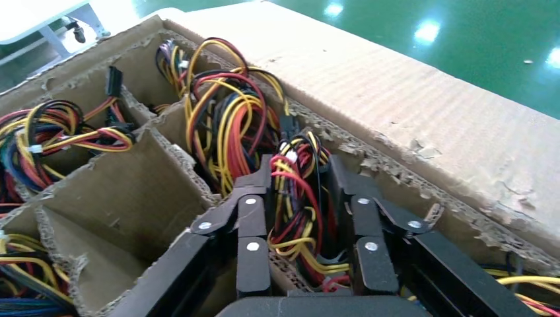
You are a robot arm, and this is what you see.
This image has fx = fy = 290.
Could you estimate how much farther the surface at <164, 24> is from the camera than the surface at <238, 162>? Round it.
Approx. 8 centimeters.
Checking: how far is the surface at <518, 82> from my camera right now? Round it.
Approx. 134 centimeters.
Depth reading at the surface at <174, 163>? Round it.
Approx. 20 centimeters.
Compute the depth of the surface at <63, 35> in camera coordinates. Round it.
Approx. 197 centimeters.
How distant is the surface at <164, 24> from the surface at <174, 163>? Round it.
Approx. 17 centimeters.
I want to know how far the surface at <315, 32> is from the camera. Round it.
Approx. 28 centimeters.
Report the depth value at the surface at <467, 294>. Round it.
Approx. 7 centimeters.
